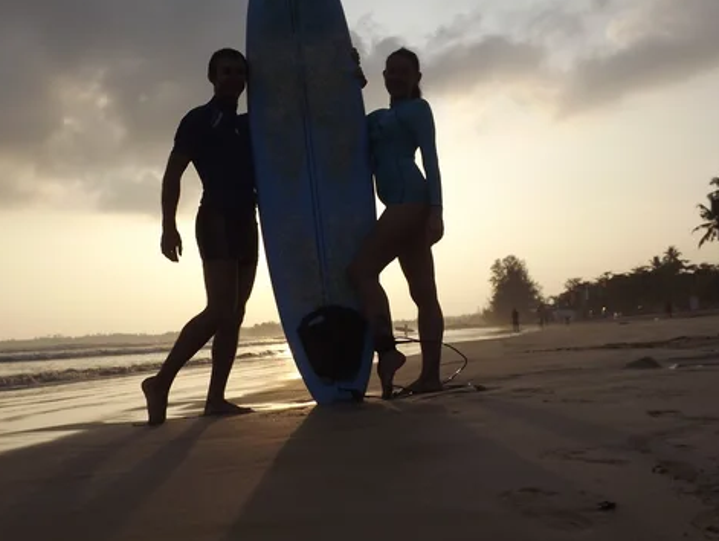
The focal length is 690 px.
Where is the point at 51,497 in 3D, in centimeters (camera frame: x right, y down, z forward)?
(-67, 50, 153)

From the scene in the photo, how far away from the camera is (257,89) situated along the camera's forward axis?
3.57 meters

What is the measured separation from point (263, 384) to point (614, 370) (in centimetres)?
355

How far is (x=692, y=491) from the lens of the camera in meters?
1.21

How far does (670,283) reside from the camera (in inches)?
1848

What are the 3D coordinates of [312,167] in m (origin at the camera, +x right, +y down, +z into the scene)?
(-0.24, -0.53, 3.53)

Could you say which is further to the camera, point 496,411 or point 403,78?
point 403,78

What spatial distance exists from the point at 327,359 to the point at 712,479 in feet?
7.10

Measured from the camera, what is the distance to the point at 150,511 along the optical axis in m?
1.34

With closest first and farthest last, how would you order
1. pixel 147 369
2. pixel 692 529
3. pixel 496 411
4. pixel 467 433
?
pixel 692 529, pixel 467 433, pixel 496 411, pixel 147 369

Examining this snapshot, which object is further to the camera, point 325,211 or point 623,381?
point 325,211

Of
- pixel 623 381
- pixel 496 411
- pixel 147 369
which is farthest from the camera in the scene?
pixel 147 369

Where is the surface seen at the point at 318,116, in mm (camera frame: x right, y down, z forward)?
(-213, -793, 3566)

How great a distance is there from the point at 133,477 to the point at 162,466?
114 millimetres

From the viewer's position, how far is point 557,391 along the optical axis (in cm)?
276

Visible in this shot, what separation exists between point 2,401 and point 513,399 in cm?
539

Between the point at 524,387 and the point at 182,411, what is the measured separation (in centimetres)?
178

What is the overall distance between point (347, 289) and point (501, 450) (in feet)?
6.01

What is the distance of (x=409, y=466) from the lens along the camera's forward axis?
153 cm

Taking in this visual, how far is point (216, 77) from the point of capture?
11.1 ft

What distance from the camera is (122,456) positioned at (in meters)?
2.02

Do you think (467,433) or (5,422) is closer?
(467,433)

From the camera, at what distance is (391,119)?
3375 millimetres
